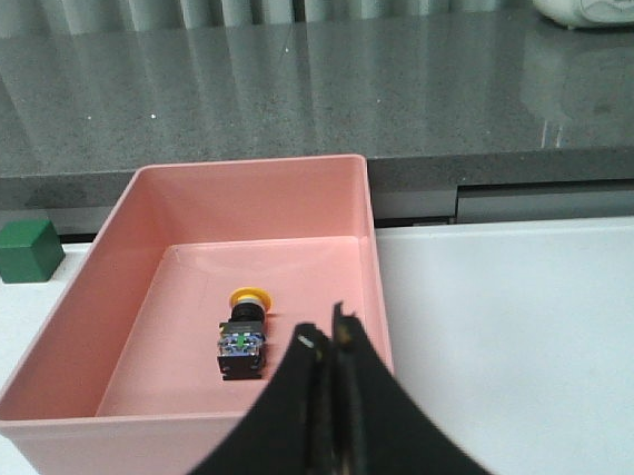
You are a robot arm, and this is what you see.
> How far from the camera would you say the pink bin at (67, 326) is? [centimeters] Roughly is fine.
The pink bin at (67, 326) appears at a camera distance of 41 cm.
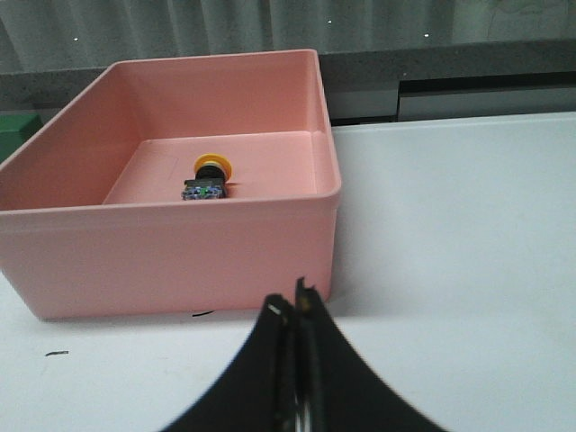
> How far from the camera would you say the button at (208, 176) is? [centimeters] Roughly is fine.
The button at (208, 176) appears at a camera distance of 43 cm.
